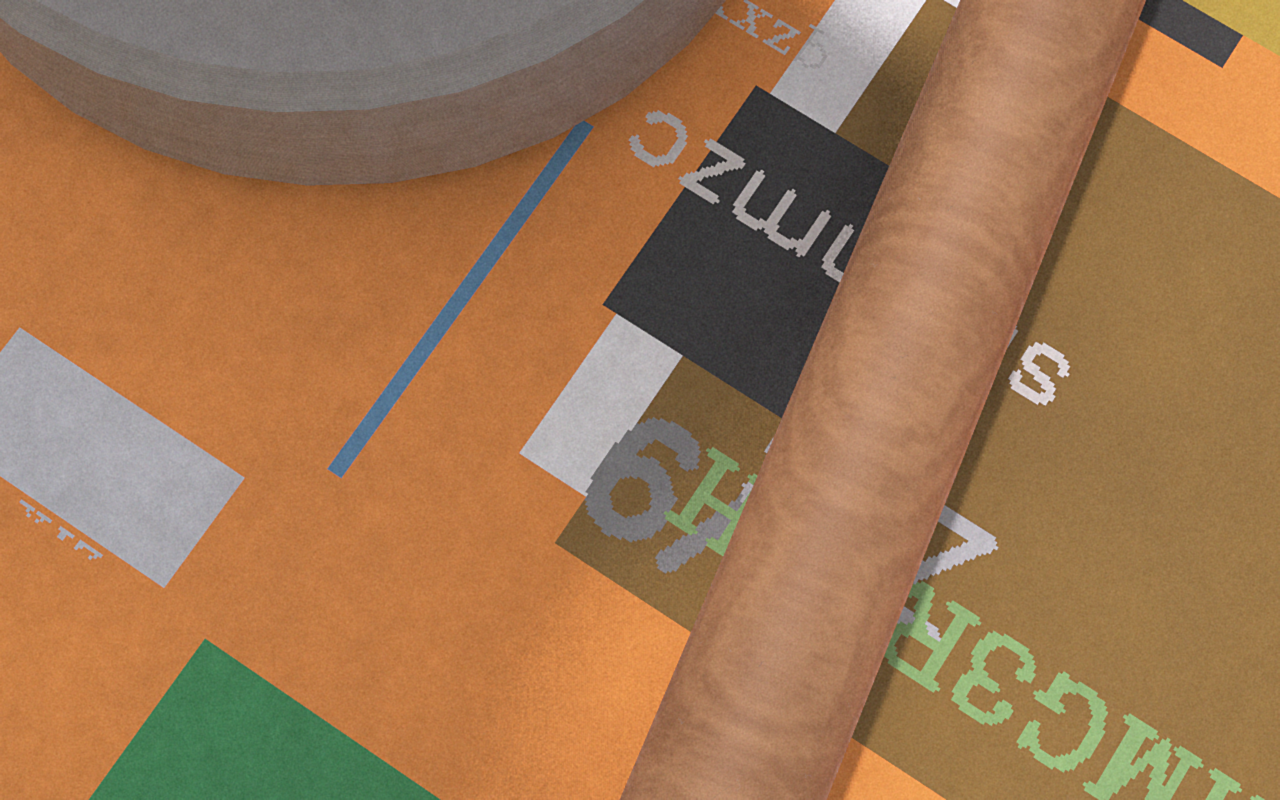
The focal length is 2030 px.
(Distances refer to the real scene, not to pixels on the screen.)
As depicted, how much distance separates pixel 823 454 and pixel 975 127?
51 mm

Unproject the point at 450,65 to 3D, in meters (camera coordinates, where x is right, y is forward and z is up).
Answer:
(-0.025, 0.272, 0.045)

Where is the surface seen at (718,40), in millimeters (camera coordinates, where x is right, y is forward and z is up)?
(12, 310, 55)

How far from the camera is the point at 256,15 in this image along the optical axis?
0.27 m

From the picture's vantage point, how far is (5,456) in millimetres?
293

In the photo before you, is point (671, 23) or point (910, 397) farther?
point (671, 23)

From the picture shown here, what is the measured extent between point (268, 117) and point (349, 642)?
0.07 metres

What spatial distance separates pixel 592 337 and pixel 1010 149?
66 mm

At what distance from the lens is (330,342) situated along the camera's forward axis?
11.70 inches

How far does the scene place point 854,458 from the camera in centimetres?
26.7

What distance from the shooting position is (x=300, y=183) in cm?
29.9

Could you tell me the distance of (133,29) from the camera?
0.893 ft

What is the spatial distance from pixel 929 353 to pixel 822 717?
50 mm

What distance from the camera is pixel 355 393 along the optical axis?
29.5 centimetres

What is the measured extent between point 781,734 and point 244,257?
10.8cm

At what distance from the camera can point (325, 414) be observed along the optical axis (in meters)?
0.29

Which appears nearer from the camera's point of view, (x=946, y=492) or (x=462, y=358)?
(x=946, y=492)

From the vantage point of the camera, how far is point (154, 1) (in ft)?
0.90

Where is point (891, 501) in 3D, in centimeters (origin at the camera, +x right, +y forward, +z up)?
(3.3, 26.6, -1.3)
